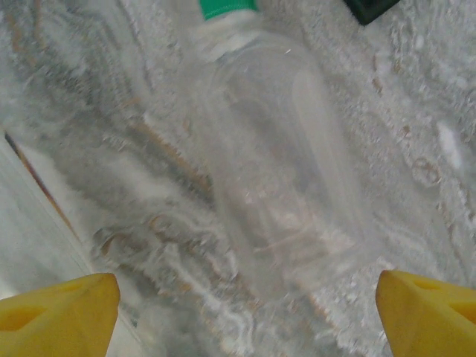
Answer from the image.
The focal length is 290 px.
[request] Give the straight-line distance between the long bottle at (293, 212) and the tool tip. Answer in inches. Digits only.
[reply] 3
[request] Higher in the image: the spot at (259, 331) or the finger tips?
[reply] the finger tips
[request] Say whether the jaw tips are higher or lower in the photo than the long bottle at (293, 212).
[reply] lower
